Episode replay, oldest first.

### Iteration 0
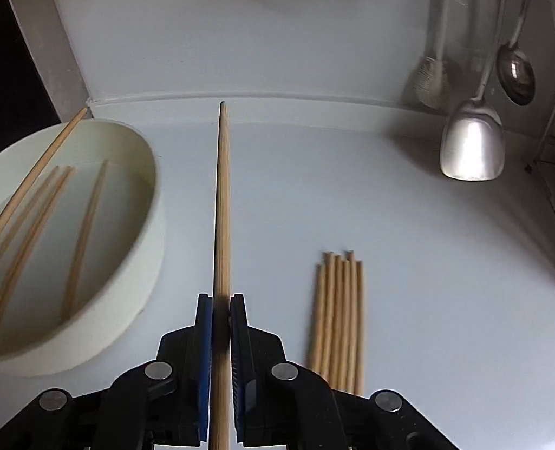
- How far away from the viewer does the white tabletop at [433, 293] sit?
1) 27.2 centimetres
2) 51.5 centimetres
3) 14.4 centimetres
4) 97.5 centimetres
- 1
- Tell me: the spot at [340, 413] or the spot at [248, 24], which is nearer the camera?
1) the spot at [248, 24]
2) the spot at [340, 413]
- 2
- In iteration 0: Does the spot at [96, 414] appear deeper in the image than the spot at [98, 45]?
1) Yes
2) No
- 2

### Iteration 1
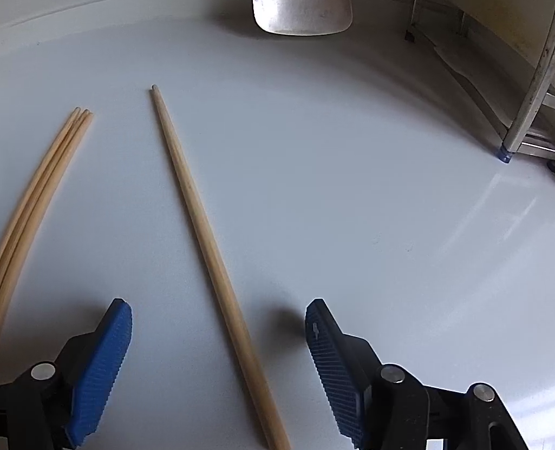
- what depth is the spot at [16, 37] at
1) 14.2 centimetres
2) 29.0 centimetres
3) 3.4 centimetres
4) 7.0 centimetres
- 2
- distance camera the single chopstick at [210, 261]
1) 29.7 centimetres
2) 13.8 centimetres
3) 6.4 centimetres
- 2
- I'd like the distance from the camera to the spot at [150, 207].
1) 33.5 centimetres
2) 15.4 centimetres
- 2
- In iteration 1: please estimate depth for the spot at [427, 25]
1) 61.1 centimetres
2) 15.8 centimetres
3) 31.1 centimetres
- 3
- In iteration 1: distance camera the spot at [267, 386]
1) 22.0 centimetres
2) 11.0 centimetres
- 2
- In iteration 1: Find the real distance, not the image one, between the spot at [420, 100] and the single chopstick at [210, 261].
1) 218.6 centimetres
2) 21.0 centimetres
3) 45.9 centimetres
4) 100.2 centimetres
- 2
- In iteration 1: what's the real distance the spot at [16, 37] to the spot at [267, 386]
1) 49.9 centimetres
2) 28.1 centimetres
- 1
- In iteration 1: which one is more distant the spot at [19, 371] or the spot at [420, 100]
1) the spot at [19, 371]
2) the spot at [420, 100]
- 2
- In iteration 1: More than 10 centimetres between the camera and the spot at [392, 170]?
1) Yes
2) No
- 1
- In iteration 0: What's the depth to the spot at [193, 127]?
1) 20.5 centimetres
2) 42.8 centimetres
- 2
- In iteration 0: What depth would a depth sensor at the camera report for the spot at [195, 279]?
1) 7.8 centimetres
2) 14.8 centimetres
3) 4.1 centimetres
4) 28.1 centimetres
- 4
